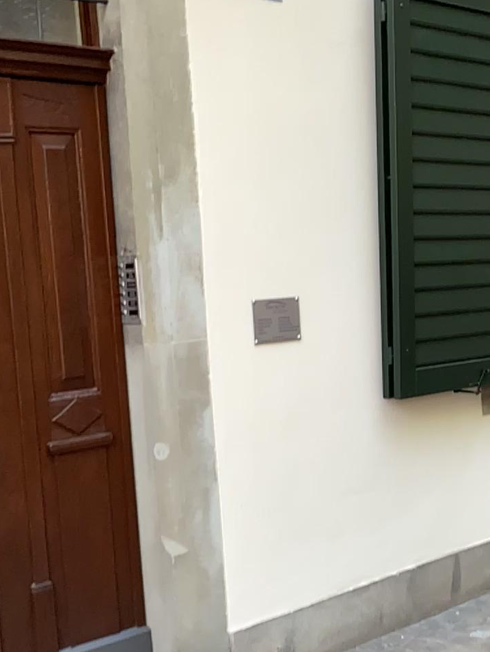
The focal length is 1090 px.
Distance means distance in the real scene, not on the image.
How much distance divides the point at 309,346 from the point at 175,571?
90cm

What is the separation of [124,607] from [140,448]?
0.53 m

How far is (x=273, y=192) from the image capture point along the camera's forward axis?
3.66 metres

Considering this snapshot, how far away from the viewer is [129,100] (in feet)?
11.0

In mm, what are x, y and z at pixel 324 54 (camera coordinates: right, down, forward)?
(275, -930, 3789)

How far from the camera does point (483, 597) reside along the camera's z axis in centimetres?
431

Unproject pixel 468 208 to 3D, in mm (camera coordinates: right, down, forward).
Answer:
(847, -447, 4132)

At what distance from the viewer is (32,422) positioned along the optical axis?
128 inches

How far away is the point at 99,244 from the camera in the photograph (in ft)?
11.2

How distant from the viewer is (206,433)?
3.44 metres

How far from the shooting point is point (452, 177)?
4075 millimetres

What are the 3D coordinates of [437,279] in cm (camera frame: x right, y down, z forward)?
(72, -17, 405)

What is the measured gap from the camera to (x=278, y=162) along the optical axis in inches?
145

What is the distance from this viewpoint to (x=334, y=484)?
12.6 feet
